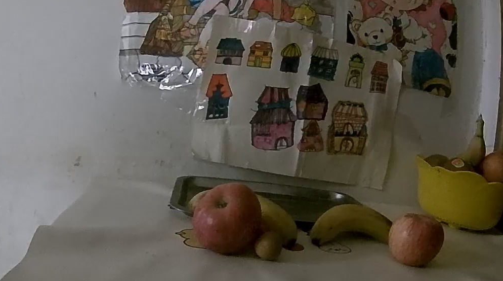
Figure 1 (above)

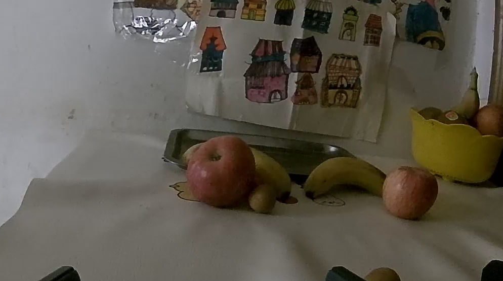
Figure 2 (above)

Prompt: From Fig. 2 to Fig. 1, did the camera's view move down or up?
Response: Up

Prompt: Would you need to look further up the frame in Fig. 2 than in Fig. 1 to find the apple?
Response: Yes

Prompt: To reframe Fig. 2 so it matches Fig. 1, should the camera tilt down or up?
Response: Up

